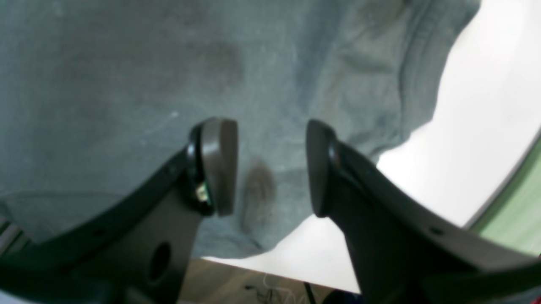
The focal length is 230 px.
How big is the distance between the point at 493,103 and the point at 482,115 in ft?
0.036

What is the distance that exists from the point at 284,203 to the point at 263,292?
1366 millimetres

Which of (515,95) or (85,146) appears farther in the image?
(515,95)

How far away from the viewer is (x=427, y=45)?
0.128 meters

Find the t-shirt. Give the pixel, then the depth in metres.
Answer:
[127, 85], 0.117 metres

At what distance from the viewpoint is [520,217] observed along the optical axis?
24.1 centimetres

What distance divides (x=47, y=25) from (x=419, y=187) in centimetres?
27.6

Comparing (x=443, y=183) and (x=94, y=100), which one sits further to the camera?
(x=443, y=183)

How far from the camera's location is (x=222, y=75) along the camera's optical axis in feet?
0.404

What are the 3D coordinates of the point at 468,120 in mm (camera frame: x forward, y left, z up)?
(181, -155, 25)

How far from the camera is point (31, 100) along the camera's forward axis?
0.111m

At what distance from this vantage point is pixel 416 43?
0.128 meters

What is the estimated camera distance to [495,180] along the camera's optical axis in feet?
0.700

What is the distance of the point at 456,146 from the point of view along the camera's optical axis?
0.190 metres

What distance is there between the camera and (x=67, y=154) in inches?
4.84

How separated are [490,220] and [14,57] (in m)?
0.391

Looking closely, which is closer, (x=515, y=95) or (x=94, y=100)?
(x=94, y=100)

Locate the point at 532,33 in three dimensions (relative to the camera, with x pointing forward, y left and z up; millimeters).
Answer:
(160, -186, 84)
